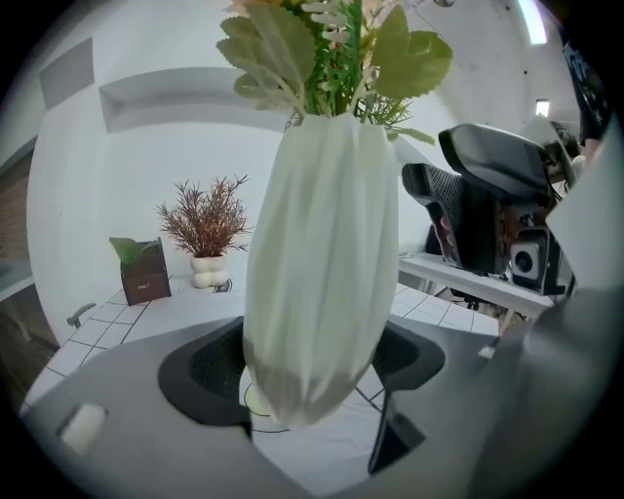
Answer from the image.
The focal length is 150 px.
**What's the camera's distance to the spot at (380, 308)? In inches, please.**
about 3 in

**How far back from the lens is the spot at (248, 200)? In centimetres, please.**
about 53 cm

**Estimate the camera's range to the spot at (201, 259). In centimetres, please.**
about 30 cm

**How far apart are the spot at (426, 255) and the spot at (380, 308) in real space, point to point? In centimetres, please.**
about 130 cm

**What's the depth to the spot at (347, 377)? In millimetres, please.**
about 77 mm

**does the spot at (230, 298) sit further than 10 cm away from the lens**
yes

